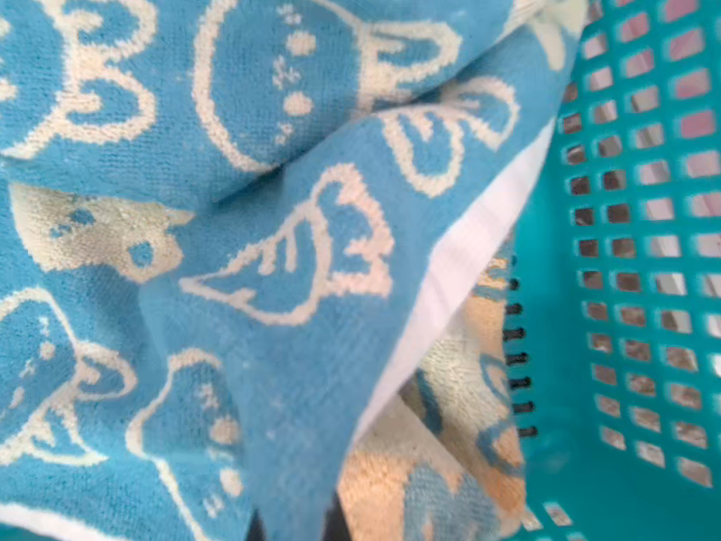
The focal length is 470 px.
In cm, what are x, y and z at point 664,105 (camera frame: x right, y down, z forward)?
(8.8, -4.7, 15.1)

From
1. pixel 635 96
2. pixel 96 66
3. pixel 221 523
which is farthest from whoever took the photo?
pixel 635 96

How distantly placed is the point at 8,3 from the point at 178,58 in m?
0.04

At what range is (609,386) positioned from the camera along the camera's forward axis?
18.7 cm

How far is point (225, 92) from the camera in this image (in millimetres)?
116

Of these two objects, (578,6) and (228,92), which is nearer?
(228,92)

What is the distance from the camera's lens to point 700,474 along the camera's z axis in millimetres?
166

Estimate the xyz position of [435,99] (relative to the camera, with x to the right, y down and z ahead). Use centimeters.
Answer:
(1.9, -4.2, 12.5)

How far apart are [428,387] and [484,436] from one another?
0.069ft

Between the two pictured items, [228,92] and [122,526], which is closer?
[228,92]

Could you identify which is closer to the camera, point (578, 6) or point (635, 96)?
point (578, 6)

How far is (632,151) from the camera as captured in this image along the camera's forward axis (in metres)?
0.16

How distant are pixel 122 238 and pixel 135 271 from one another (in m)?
0.01

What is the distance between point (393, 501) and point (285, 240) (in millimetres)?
72

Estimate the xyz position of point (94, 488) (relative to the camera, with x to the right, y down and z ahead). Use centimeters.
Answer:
(-8.1, 6.1, 14.0)

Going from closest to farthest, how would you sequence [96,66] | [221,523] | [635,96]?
[96,66]
[221,523]
[635,96]

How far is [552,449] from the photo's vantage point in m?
0.20

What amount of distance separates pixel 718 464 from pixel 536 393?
0.06 metres

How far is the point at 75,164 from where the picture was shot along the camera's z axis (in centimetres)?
11.8

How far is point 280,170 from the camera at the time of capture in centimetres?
12.7

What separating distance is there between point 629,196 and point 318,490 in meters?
0.14

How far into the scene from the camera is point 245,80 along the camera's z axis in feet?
0.38

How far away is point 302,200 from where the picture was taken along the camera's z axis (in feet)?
0.37
